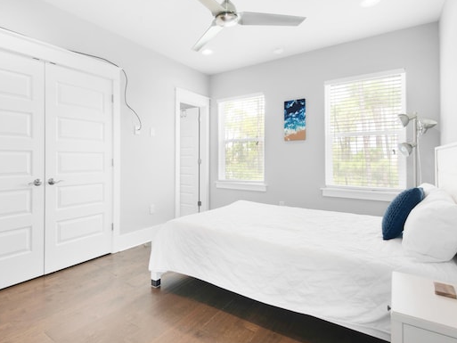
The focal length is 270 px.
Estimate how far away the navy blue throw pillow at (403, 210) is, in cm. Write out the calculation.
Edge pixels: (414, 187), (383, 240)
Physical size ≈ 42.2 cm
Apparent size = √((414 − 383)² + (240 − 187)²) = 61 px
Depth = focal length × physical size ÷ apparent size = 270 × 42.2 ÷ 61 = 186.8 cm
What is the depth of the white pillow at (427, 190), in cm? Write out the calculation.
Edge pixels: (419, 185), (432, 198)
Physical size ≈ 14.8 cm
Apparent size = √((432 − 419)² + (198 − 185)²) = 18 px
Depth = focal length × physical size ÷ apparent size = 270 × 14.8 ÷ 18 = 222.0 cm
